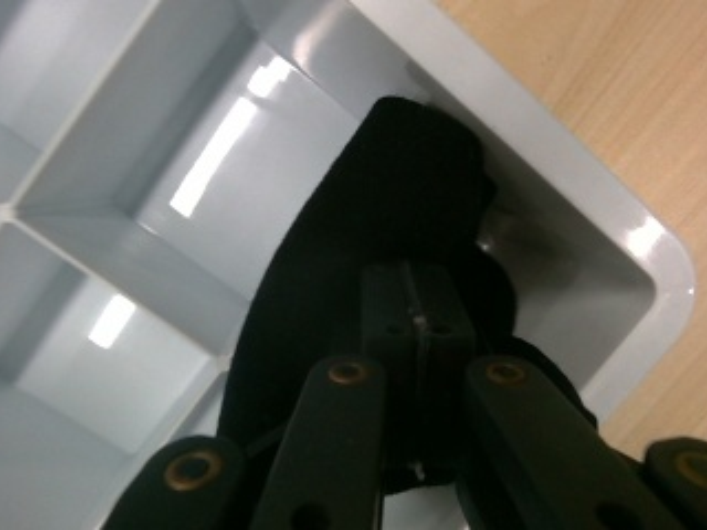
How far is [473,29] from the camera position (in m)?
0.159

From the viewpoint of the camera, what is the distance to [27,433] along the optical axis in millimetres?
153

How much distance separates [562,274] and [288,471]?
0.097 meters

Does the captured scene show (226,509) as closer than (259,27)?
Yes

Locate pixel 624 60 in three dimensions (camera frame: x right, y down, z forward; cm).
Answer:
(9.4, -7.1, 16.5)

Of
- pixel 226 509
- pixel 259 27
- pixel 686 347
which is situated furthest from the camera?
pixel 686 347

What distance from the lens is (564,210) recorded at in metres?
0.096

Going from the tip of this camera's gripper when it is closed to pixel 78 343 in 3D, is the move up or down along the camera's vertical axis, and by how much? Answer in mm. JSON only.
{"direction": "down", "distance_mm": 20}

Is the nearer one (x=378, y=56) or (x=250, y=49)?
(x=378, y=56)

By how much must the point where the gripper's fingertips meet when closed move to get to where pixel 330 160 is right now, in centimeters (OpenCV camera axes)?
(-1.7, -4.3, 4.7)

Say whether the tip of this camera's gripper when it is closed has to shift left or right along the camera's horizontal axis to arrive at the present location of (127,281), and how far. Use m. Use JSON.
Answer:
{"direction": "left", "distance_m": 0.065}

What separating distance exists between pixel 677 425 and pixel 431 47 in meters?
0.193

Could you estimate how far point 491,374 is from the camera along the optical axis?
0.230 feet

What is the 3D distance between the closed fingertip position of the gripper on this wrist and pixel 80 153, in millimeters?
83

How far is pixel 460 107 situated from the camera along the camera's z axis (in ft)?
0.286

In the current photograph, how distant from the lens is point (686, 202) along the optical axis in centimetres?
17.7

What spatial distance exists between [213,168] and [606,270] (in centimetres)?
12.0

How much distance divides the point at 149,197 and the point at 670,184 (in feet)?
0.607

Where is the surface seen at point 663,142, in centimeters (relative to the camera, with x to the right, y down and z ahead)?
(11.2, -4.4, 17.2)

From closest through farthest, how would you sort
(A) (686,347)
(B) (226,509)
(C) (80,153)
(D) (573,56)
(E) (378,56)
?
(B) (226,509) < (E) (378,56) < (C) (80,153) < (D) (573,56) < (A) (686,347)

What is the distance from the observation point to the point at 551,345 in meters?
0.115

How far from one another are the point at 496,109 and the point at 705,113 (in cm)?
13.6

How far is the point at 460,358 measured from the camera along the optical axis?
0.076 m

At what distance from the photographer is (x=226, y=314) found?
0.143 m

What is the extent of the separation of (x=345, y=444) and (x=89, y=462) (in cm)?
14.2

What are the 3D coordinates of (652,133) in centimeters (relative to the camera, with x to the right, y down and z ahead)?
(10.8, -4.7, 17.1)

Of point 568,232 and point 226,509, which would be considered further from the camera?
point 568,232
